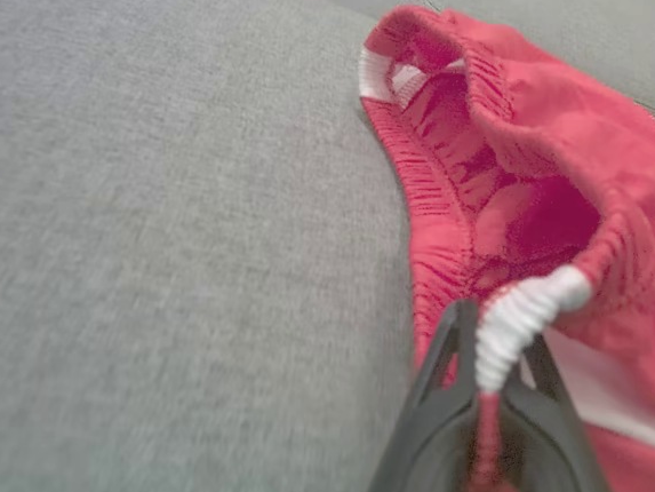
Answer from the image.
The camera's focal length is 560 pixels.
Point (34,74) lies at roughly 0.187 metres from the camera.
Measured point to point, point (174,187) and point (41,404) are 0.067 metres apart.
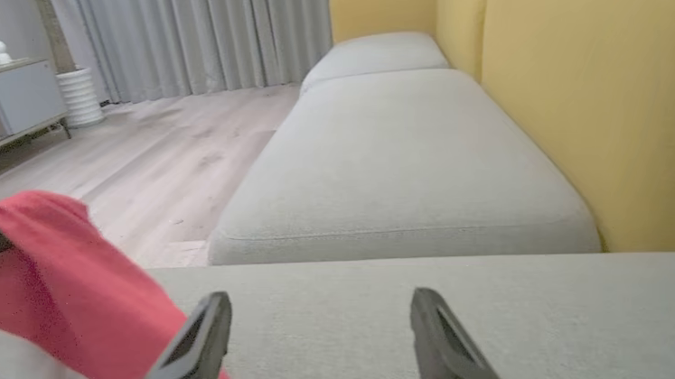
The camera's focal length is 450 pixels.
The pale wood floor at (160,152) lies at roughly 2.389 metres from the camera.
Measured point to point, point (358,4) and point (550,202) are 2.533 metres apart.
